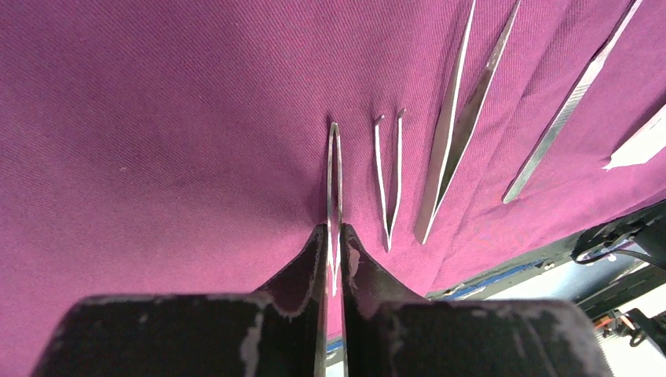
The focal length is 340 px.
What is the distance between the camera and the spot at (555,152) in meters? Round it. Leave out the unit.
0.19
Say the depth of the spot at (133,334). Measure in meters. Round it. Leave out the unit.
0.03
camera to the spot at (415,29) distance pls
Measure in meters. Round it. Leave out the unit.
0.10
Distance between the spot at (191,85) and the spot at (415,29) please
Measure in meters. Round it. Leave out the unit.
0.06
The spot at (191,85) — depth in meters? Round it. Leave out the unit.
0.09
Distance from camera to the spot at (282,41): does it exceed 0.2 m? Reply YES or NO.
NO
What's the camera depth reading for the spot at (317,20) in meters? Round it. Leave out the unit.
0.09
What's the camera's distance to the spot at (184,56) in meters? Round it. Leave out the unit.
0.08
